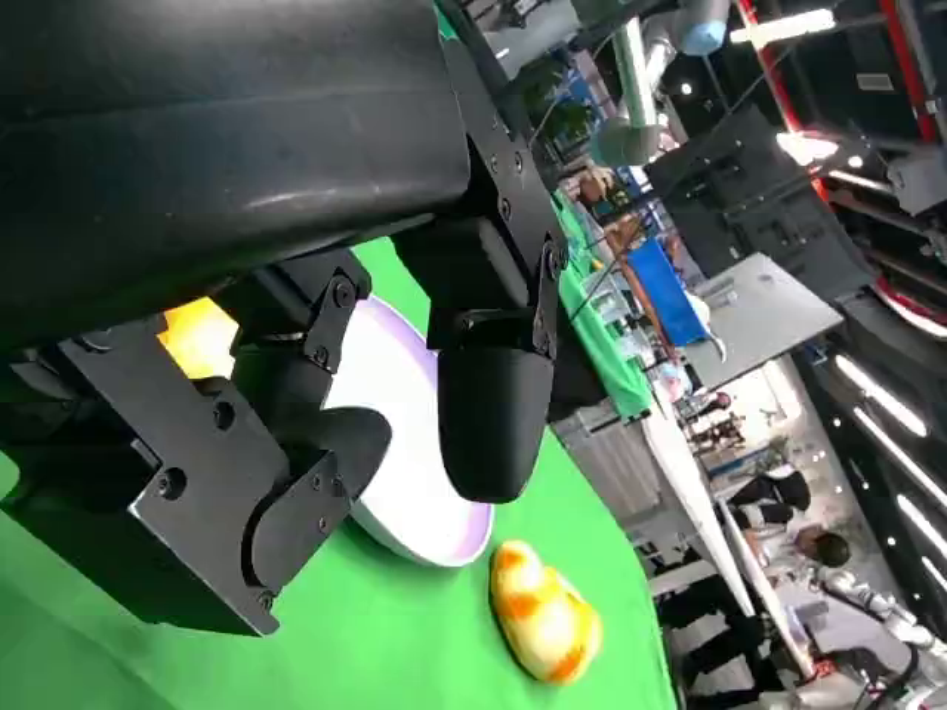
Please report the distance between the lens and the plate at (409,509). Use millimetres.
363
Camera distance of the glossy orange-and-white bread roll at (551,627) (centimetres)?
40.1
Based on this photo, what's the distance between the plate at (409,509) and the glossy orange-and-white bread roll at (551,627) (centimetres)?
13.7
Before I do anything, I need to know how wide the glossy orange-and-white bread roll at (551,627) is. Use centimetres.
9.4
